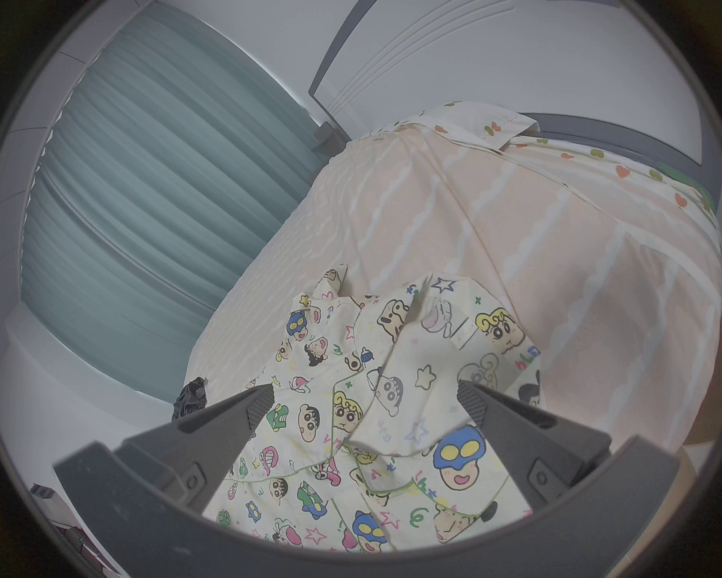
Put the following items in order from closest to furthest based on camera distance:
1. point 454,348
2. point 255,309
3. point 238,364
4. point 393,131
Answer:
1. point 454,348
2. point 393,131
3. point 238,364
4. point 255,309

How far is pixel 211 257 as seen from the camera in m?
1.292

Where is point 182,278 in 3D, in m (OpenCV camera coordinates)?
(-1.433, -0.085, 1.231)

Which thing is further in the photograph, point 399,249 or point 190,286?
point 190,286

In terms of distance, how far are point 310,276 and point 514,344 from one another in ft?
1.314

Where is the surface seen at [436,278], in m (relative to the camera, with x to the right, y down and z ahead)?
(0.080, -0.011, 0.196)

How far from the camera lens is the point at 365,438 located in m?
0.182

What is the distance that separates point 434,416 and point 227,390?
57.9cm

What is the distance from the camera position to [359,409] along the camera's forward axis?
20.1 centimetres

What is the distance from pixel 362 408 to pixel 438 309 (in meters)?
0.140

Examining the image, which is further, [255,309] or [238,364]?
[255,309]

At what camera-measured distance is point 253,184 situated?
120.8 centimetres

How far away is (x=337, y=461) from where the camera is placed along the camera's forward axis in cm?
17.2

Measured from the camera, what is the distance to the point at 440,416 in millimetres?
137

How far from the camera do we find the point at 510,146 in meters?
0.274

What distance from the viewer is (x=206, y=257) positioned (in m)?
1.269

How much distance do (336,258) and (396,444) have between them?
1.119 feet

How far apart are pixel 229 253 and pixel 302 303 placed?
54.72 inches

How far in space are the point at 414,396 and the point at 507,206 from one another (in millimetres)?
232

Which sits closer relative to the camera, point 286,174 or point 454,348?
point 454,348

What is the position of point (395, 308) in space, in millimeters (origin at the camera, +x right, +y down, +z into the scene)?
(38, 21, 207)

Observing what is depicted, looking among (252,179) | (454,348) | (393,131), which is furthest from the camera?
(252,179)

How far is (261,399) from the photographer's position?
0.251 feet
